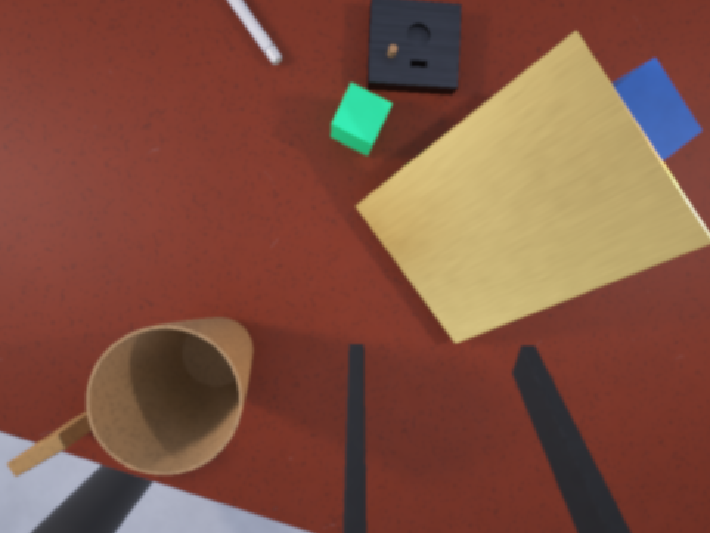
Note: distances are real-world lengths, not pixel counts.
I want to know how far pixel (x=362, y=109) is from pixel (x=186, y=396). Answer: 255 millimetres
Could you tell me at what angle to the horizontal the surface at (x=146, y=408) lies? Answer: 83 degrees
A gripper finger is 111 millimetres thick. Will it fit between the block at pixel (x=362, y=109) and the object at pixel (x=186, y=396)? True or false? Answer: true
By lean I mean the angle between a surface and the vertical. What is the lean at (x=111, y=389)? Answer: 6 degrees
